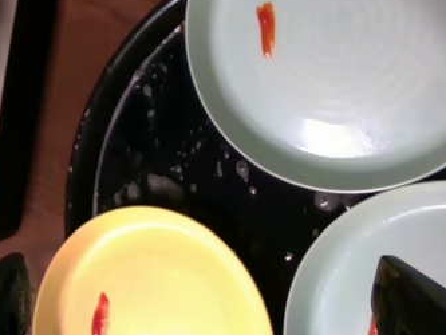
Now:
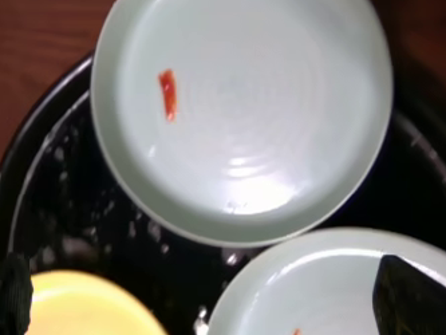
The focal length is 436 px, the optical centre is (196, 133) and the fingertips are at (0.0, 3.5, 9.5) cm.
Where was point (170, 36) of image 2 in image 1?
out of view
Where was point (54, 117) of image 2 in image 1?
[143, 53]
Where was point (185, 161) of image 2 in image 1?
[279, 100]
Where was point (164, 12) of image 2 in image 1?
out of view
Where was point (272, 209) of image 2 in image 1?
[374, 157]
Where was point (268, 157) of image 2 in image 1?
[374, 100]
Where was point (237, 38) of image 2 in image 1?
out of view
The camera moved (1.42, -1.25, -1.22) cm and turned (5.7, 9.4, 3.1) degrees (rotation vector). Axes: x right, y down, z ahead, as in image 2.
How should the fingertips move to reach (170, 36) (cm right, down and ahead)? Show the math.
Match in image 1: out of view, so can't triangulate
Depth ≈ 28.4 cm
Right of the camera = (x - centre x) * depth / focal length = (170 - 196) * 28.4 / 436 = -1.7 cm
Down from the camera = (y - centre y) * depth / focal length = (36 - 133) * 28.4 / 436 = -6.3 cm
From the fingertips = (right, down, depth) - fingertips = (-1.7, -6.3, 28.4) - (0.0, 3.5, 9.5) = (-1.7, -9.8, 18.9) cm
Is that point where the fingertips would close? no
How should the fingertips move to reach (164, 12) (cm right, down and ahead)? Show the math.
Match in image 1: out of view, so can't triangulate
Depth ≈ 28.3 cm
Right of the camera = (x - centre x) * depth / focal length = (164 - 196) * 28.3 / 436 = -2.1 cm
Down from the camera = (y - centre y) * depth / focal length = (12 - 133) * 28.3 / 436 = -7.9 cm
From the fingertips = (right, down, depth) - fingertips = (-2.1, -7.9, 28.3) - (0.0, 3.5, 9.5) = (-2.1, -11.4, 18.8) cm
Is that point where the fingertips would close? no
